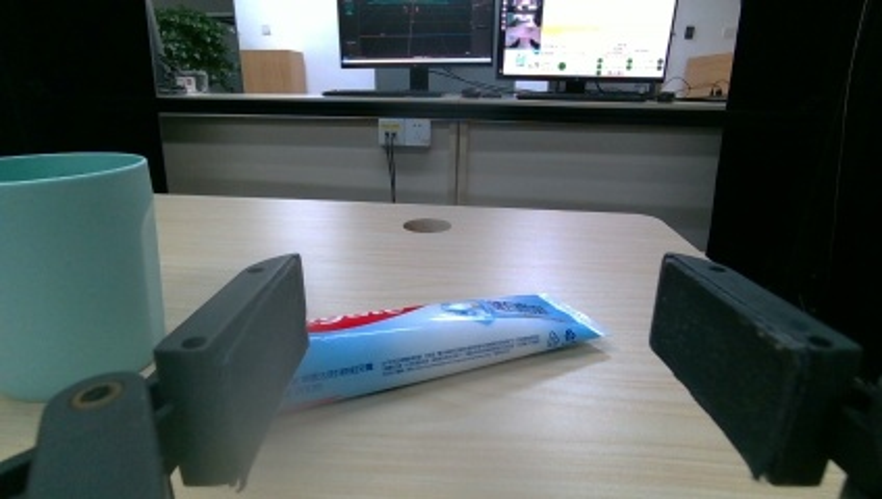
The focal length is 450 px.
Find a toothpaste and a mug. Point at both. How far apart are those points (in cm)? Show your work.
Toothpaste: at (377, 350), depth: about 20.1 cm
Mug: at (82, 281), depth: about 18.8 cm
Gap across the image: about 12.6 cm
Depth gap = 20.1 - 18.8 = 1.3 cm
Straight-line distance = sqrt(gap across the image^2 + depth gap^2) = sqrt(12.6^2 + 1.3^2) = 12.7 cm
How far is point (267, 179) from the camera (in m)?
1.522
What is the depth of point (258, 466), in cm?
16.9
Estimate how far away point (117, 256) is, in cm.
19.6
